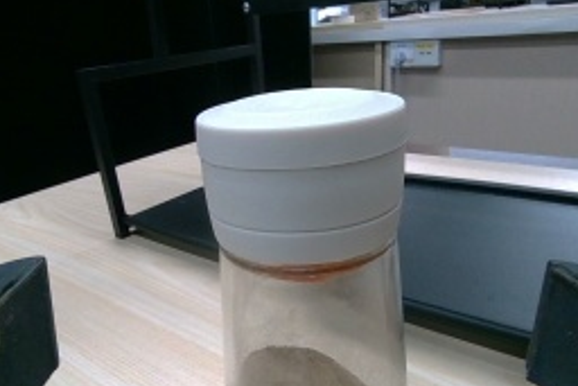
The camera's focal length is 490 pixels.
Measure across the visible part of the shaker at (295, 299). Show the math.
True span ≈ 5.5 cm
Endpoints: (222, 300), (400, 298)
Apparent span = √((400 − 222)² + (300 − 298)²) = 178 px
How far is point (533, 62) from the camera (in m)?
1.396
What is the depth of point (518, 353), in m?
0.252
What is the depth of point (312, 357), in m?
0.145
